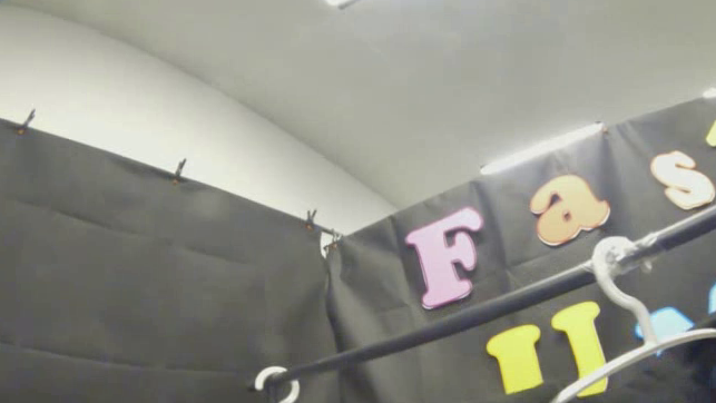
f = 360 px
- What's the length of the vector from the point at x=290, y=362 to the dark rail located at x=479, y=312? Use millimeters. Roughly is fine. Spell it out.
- eight hundred seventy-six millimetres
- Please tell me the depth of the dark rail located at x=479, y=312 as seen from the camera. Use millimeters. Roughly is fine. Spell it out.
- two hundred seventy-three millimetres
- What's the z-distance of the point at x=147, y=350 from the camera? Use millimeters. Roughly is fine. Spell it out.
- six hundred eighty-six millimetres
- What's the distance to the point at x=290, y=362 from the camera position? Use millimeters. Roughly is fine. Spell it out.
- nine hundred sixty-one millimetres
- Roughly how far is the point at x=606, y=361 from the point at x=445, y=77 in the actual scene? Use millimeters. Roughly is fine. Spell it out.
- two thousand two hundred forty-three millimetres
